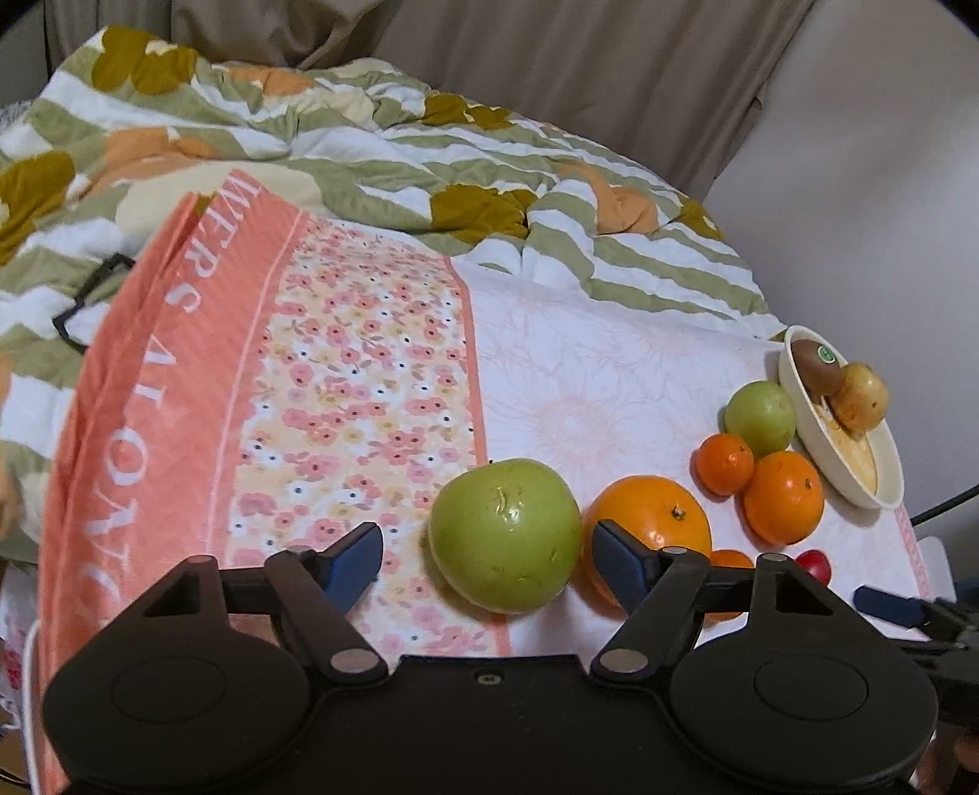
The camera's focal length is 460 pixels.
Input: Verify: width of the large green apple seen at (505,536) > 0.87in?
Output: Yes
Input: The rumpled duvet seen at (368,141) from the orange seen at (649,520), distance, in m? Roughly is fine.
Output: 0.73m
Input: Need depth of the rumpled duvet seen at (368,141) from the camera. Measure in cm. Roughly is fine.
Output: 63cm
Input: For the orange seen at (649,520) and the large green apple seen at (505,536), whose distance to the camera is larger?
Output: The orange
